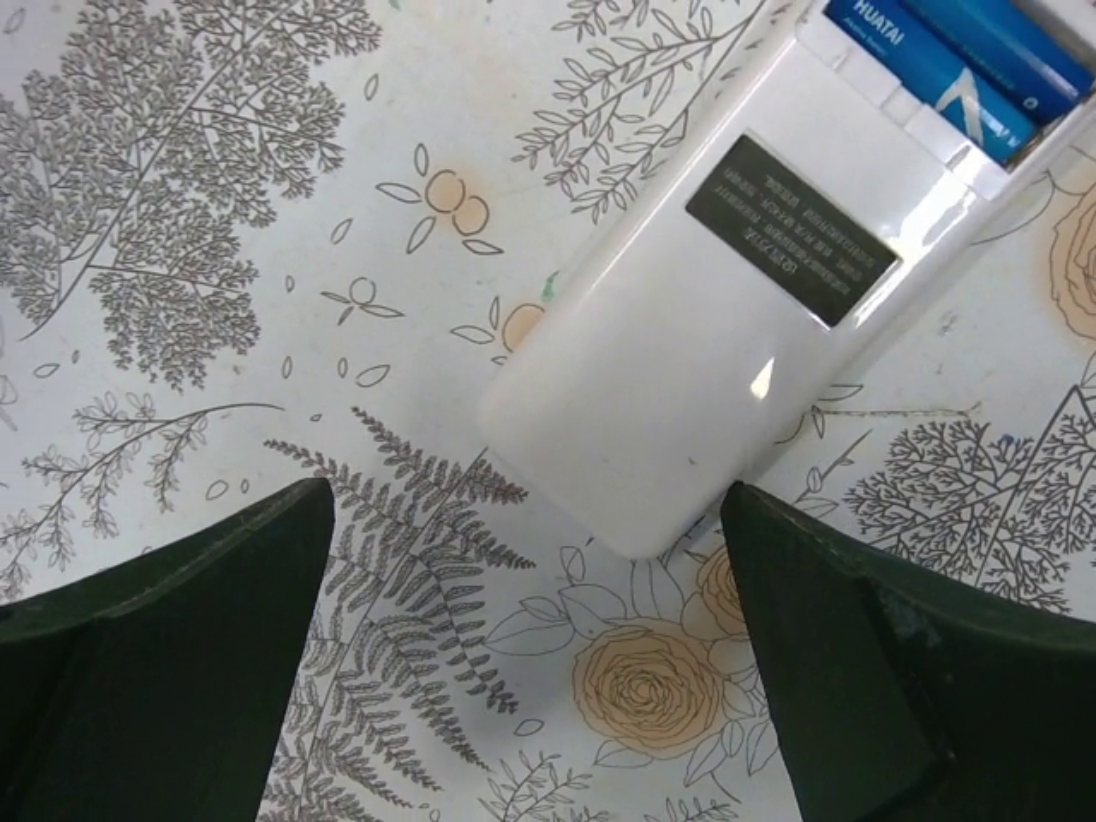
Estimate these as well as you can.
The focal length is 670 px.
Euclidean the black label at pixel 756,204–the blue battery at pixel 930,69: 3.7 cm
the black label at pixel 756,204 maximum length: 3.6 cm
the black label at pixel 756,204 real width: 1.7 cm
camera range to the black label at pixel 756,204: 12.6 cm
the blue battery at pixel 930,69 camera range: 11.8 cm
